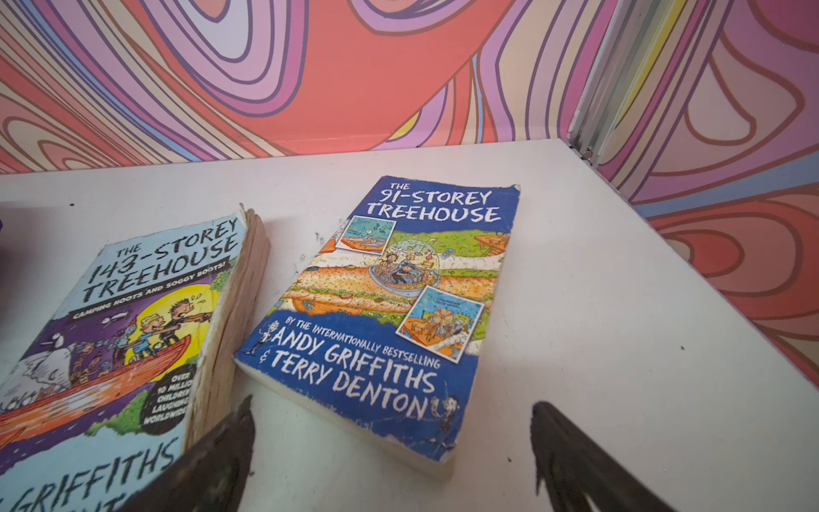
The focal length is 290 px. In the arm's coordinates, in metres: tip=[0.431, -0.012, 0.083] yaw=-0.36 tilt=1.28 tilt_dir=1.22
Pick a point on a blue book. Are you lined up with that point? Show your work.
Blue book: at (389, 310)
Where the gripper would land if lowered straight down: (401, 476)
Gap right in the picture ≈ -0.008 m
Gap up in the picture ≈ 0.074 m
Picture right, in the arm's axes = (cos(yaw), sin(yaw)) = (cos(-0.36), sin(-0.36)) = (0.936, -0.352)
Picture up, in the arm's axes = (-sin(yaw), cos(yaw)) = (0.352, 0.936)
Move = gap right × picture right + gap up × picture up = -0.008 × (0.936, -0.352) + 0.074 × (0.352, 0.936) = (0.019, 0.072) m
New position = tip + move = (0.431, -0.012) + (0.019, 0.072) = (0.450, 0.060) m
Distance to move = √(0.019² + 0.072²) = 0.074 m
Lined up (within 0.02 m)? 0.074 ≥ 0.02, so no
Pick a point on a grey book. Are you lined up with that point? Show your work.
Grey book: at (132, 332)
Where the gripper would land if lowered straight down: (401, 476)
Gap right in the picture ≈ -0.169 m
Gap up in the picture ≈ 0.065 m
Picture right, in the arm's axes = (cos(yaw), sin(yaw)) = (cos(-0.36), sin(-0.36)) = (0.936, -0.352)
Picture up, in the arm's axes = (-sin(yaw), cos(yaw)) = (0.352, 0.936)
Move = gap right × picture right + gap up × picture up = -0.169 × (0.936, -0.352) + 0.065 × (0.352, 0.936) = (-0.135, 0.120) m
New position = tip + move = (0.431, -0.012) + (-0.135, 0.120) = (0.296, 0.108) m
Distance to move = √((-0.135)² + 0.120²) = 0.181 m
Lined up (within 0.02 m)? 0.181 ≥ 0.02, so no
